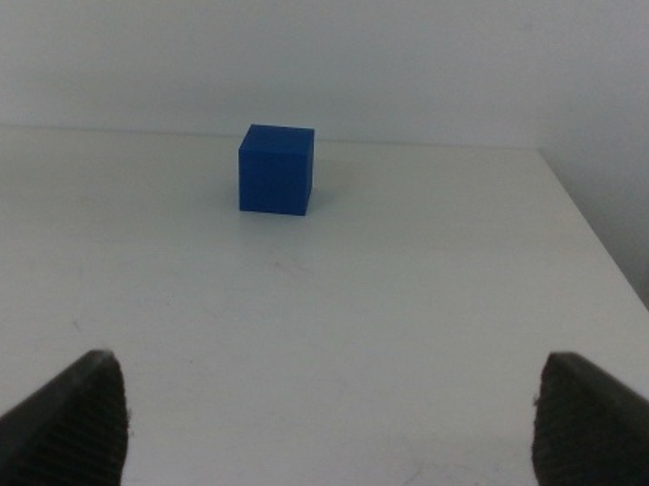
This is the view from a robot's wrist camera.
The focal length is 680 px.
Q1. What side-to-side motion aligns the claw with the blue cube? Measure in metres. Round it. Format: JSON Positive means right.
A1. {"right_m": -0.03}

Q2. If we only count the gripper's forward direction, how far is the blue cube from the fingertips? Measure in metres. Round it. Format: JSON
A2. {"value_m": 0.37}

